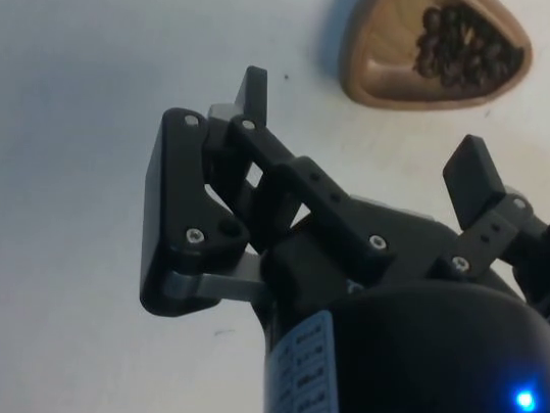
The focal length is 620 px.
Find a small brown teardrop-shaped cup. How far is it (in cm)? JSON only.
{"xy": [437, 36], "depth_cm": 31.3}
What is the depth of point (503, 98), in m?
0.345
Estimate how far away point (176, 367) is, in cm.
50.0
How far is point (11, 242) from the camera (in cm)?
41.0
